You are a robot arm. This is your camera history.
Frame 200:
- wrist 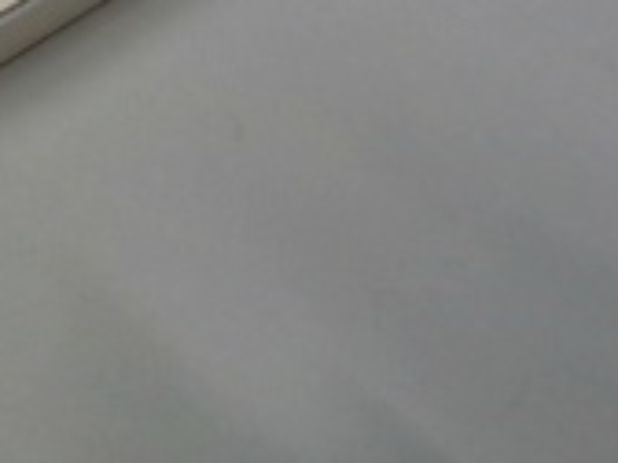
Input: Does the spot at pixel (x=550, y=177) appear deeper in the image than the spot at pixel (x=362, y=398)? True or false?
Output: true
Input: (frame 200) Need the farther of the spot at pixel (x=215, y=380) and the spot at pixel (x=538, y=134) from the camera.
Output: spot at pixel (x=538, y=134)
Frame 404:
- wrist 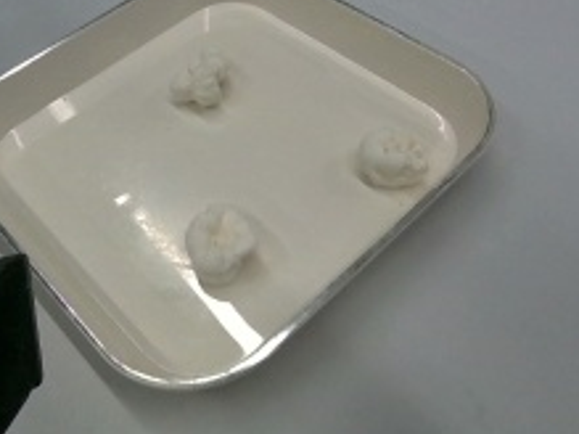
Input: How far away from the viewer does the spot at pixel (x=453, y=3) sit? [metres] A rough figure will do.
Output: 0.25
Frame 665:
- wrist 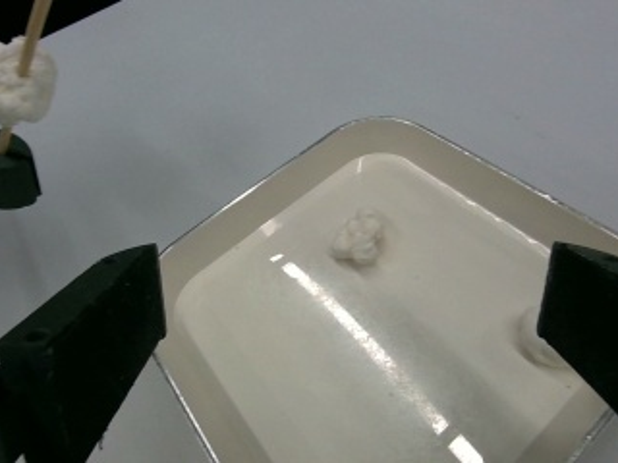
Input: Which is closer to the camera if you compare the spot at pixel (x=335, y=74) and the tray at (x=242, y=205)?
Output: tray at (x=242, y=205)
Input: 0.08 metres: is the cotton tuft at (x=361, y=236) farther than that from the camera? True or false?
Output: true
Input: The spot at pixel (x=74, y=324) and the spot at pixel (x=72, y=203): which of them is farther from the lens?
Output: spot at pixel (x=72, y=203)
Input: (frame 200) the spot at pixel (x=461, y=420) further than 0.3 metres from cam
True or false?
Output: false
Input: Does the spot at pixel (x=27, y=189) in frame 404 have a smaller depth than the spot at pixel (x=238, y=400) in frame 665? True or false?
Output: false
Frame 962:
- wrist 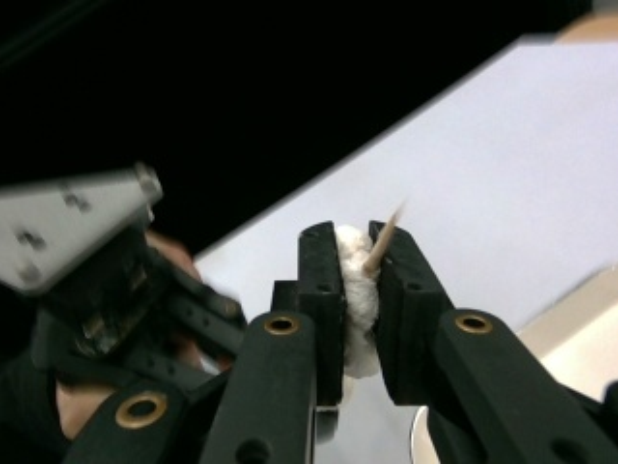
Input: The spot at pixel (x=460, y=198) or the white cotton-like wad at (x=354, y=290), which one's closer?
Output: white cotton-like wad at (x=354, y=290)
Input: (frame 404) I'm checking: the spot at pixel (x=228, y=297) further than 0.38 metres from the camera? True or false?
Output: false
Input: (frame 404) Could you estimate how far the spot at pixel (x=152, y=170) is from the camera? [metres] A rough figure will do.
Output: 0.20
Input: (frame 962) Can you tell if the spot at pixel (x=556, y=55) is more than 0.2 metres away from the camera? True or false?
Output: true
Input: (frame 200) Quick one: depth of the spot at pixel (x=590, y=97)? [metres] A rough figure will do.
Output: 0.19
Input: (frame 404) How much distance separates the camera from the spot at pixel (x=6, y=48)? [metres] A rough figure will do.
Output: 0.25
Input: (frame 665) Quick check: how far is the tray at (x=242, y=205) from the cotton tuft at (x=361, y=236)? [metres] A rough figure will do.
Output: 0.06
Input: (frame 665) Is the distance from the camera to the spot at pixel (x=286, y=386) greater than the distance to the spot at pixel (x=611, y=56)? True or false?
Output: false
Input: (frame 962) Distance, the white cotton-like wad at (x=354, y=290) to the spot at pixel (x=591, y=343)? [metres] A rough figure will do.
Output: 0.16
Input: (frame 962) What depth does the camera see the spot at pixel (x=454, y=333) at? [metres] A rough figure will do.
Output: 0.07
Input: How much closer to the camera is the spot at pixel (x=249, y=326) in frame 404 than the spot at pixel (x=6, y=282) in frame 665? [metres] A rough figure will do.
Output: 0.05
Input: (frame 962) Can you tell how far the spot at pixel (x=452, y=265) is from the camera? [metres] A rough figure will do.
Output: 0.28
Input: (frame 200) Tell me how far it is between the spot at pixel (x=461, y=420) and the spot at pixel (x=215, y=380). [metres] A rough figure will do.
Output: 0.04
